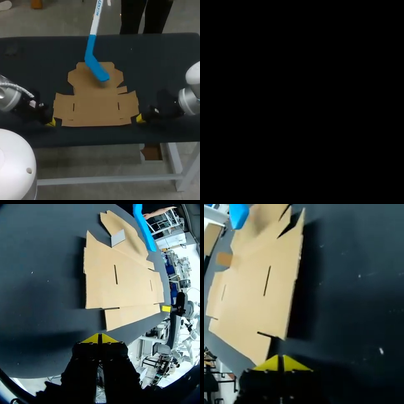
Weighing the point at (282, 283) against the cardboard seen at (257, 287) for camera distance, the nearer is the point at (282, 283).
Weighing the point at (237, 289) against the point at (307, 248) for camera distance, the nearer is the point at (307, 248).
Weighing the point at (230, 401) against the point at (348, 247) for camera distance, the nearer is the point at (348, 247).
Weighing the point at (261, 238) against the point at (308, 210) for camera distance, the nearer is the point at (308, 210).
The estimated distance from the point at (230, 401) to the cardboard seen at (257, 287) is 244.6 centimetres.
